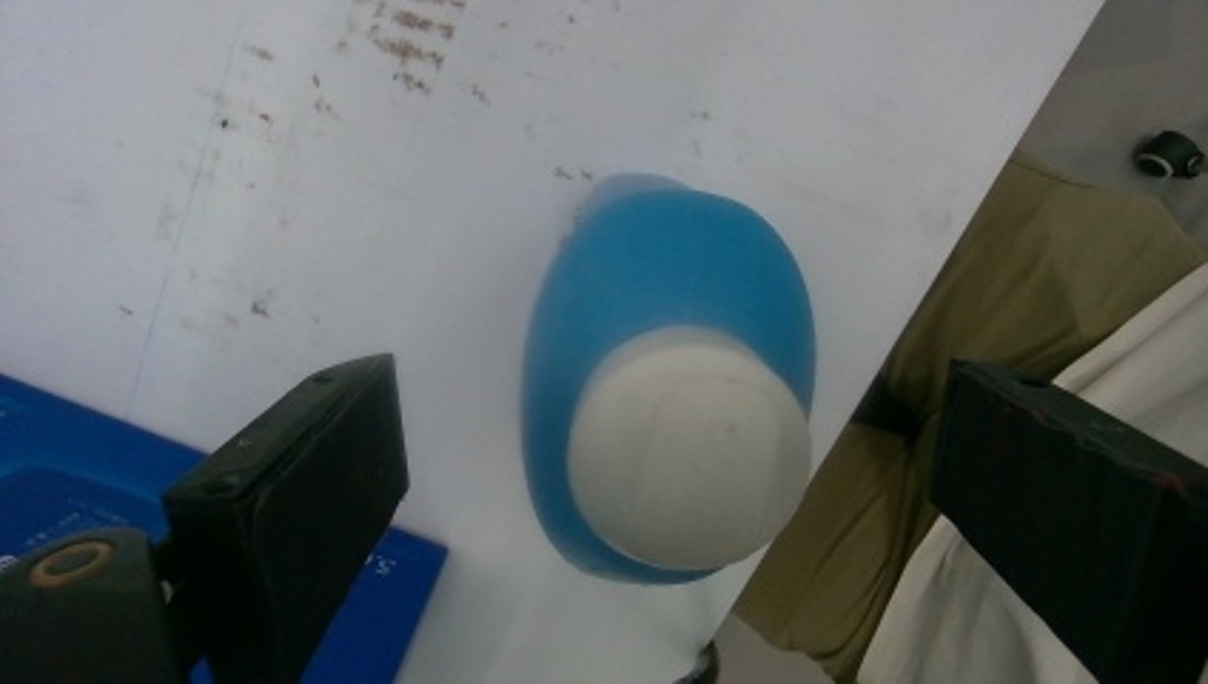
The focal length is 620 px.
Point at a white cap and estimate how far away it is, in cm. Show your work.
Location: (690, 454)
Endpoints: (568, 447), (807, 447)
Size in the image = 807 - 568 = 239 px
Actual size ≈ 3.1 cm
Distance from the camera = focal length · actual size / size in the image = 620 · 3.1 / 239 = 8.0 cm
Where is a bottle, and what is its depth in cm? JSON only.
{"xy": [670, 269], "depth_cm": 9.6}
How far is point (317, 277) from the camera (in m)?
0.261
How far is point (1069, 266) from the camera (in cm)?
34.9
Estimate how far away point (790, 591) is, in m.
0.429
